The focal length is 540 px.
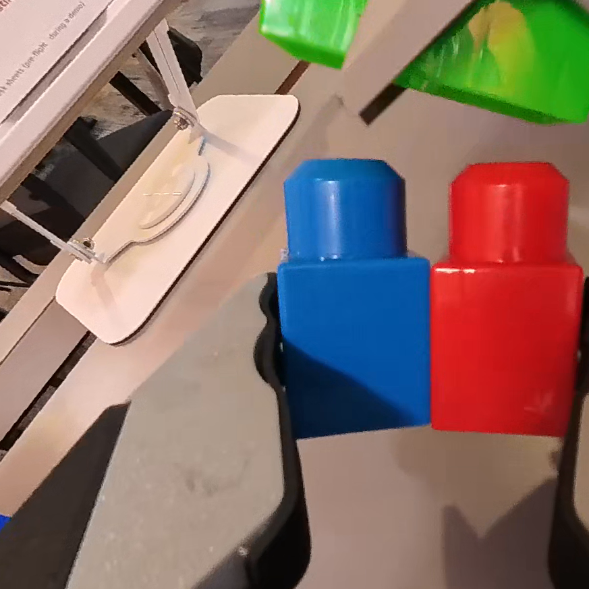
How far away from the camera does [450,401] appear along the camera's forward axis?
109 millimetres

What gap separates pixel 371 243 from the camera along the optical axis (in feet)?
0.36

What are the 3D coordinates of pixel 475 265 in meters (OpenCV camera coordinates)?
(0.036, -0.006, 0.102)

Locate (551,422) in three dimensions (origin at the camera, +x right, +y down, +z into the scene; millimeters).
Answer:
(55, 27, 104)

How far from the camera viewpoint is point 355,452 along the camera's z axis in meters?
0.22

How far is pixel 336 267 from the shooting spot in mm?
108

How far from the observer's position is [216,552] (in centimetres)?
7.0

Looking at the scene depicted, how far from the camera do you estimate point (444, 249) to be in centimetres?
25.1

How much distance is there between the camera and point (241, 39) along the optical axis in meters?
0.60

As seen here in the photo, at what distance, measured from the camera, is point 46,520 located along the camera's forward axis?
3.13 inches

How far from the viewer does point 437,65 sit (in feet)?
0.32
